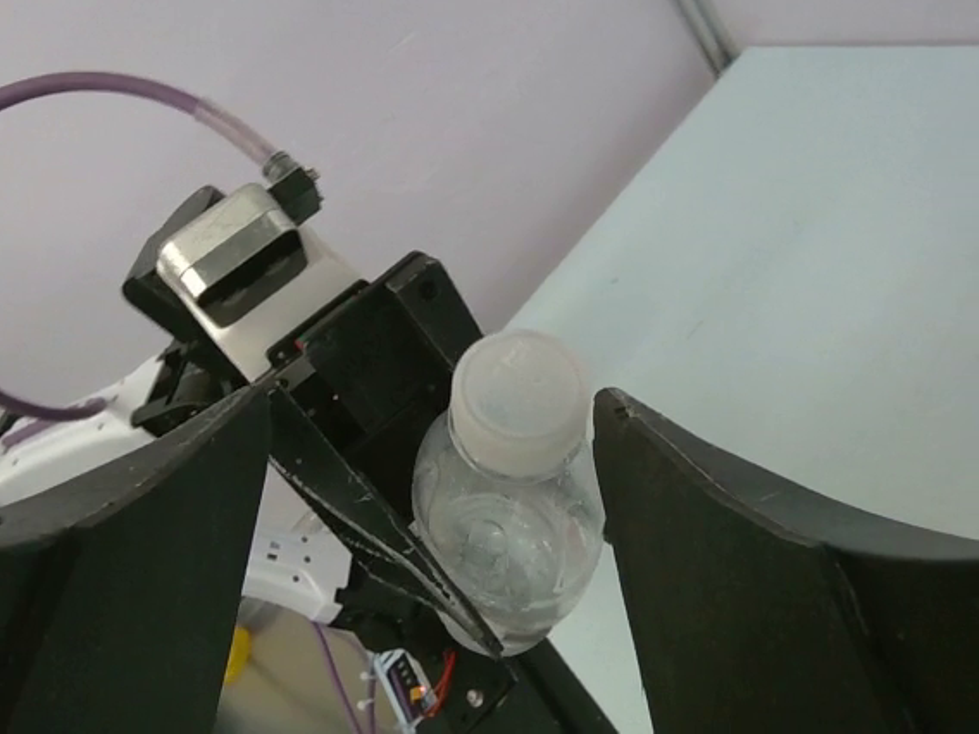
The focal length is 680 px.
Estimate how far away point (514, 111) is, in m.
0.85
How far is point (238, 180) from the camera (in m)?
0.74
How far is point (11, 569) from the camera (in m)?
0.06
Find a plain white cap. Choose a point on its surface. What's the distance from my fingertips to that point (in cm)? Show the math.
Where the fingertips would meet: at (429, 400), depth: about 14.9 cm
Plain white cap: at (521, 388), depth: about 16.2 cm
Forward = object depth - fingertip depth = 16.2 - 14.9 = 1.3 cm
Right of the fingertips: about 2.2 cm
Down from the fingertips: about -0.2 cm
Total distance = sqrt(forward^2 + right^2 + down^2) = sqrt(1.3^2 + 2.2^2 + (-0.2)^2) = 2.6 cm
